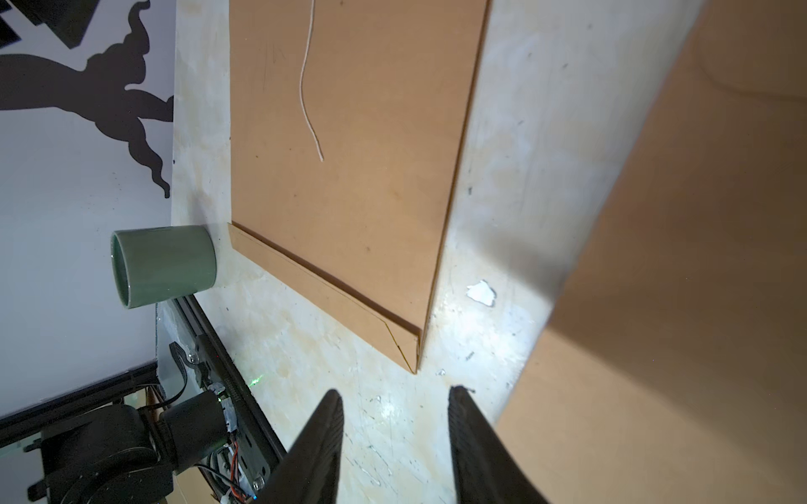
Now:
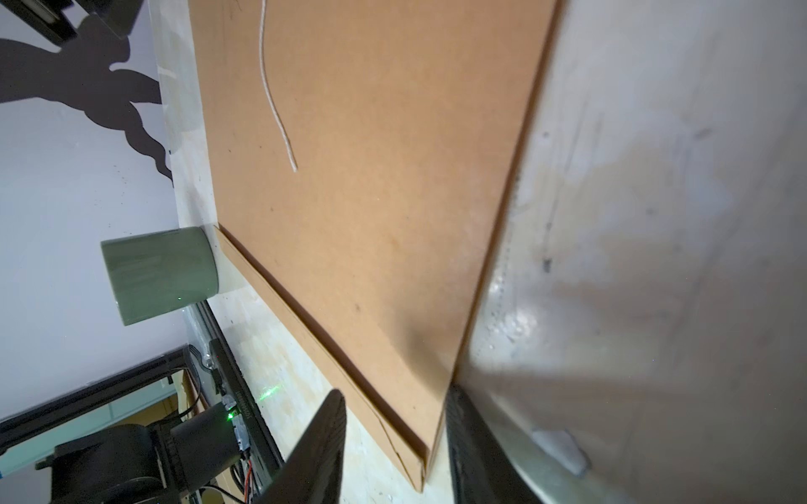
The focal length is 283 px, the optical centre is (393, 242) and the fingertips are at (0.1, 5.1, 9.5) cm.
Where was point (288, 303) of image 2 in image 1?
[305, 266]
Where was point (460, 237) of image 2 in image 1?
[438, 179]
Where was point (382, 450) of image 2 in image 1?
[381, 353]
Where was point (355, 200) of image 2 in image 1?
[370, 172]
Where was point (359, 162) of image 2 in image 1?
[374, 147]
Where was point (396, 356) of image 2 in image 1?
[398, 271]
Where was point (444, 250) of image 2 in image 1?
[429, 190]
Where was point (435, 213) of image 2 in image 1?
[423, 168]
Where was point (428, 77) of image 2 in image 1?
[418, 95]
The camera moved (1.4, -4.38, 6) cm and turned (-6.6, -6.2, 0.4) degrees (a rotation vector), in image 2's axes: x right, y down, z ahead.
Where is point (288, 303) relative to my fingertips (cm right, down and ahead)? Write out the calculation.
Match in image 1: (305, 266)
Lens distortion: small
Without the rotation = (305, 266) rotated by (6.6, 6.2, -0.4) degrees = (338, 234)
Disparity in y = 234 − 303 = -69 px
Pixels from centre = 234 − 242 = -8 px
Depth = (focal length × move down − pixels from centre × move ahead) / disparity = (283 × (-4.38) − (-8) × 6) / (-69) = (-1239.54 − (-48)) / (-69) = -1191.54 / (-69) = 17.3 cm
Right of the camera ≈ -6.4 cm
Down from the camera ≈ 3.5 cm
From the fingertips = (right, down, depth) − fingertips = (-6.4, 3.5, 17.3) − (0.1, 5.1, 9.5) = (-6.5, -1.6, 7.8) cm
Between the fingers? no
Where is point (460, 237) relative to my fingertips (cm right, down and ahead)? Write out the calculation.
Match in image 1: (438, 179)
Lens distortion: small, but non-square pixels can throw off triangulation
Depth by eye ≈ 8.1 cm
Right of the camera = (x − centre x) × depth / focal length = (460 − 393) × 8.1 / 283 = 1.9 cm
Down from the camera = (y − centre y) × depth / focal length = (237 − 242) × 8.1 / 283 = -0.1 cm
From the fingertips = (right, down, depth) − fingertips = (1.9, -0.1, 8.1) − (0.1, 5.1, 9.5) = (1.8, -5.2, -1.4) cm
Between the fingers? no
